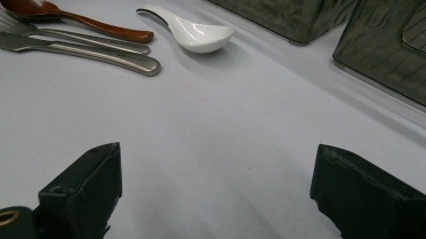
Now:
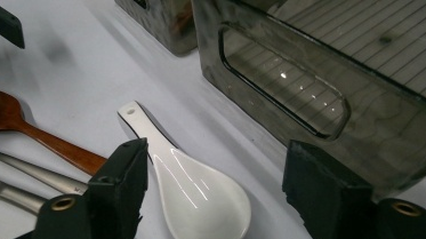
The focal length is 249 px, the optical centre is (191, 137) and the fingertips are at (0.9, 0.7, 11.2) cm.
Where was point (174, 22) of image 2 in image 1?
out of view
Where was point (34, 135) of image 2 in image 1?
[73, 16]
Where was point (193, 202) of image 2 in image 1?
[194, 35]
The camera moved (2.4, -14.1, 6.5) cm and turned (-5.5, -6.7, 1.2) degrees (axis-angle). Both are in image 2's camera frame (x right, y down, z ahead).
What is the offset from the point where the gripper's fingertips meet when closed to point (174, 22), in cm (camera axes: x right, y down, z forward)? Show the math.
Match in image 1: out of view, so can't triangulate
Depth by eye ≈ 19.5 cm
Right of the camera = (x - centre x) × depth / focal length = (174 - 191) × 19.5 / 249 = -1.3 cm
Down from the camera = (y - centre y) × depth / focal length = (22 - 137) × 19.5 / 249 = -9.0 cm
From the fingertips = (right, down, depth) - fingertips = (-1.3, -9.0, 19.5) - (0.9, 0.7, 11.2) = (-2.2, -9.7, 8.3) cm
Between the fingers? no
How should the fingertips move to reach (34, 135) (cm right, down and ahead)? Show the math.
Match in image 1: (73, 16)
Lens distortion: small
Corrected for the turn = (73, 16) rotated by (5.5, 6.7, -1.2) degrees = (99, -6)
Disparity in y = -6 - 135 = -141 px
Pixels from centre = -6 - 137 = -143 px
Depth = (focal length × move down - pixels from centre × move ahead) / disparity = (249 × (-14.1) - (-143) × 6.5) / (-141) = (-3510.9 - (-929.5)) / (-141) = -2581.4 / (-141) = 18.3 cm
Right of the camera = (x - centre x) × depth / focal length = (34 - 191) × 18.3 / 249 = -11.5 cm
Down from the camera = (y - centre y) × depth / focal length = (135 - 137) × 18.3 / 249 = -0.1 cm
From the fingertips = (right, down, depth) - fingertips = (-11.5, -0.1, 18.3) - (0.9, 0.7, 11.2) = (-12.4, -0.8, 7.1) cm
Between the fingers? no
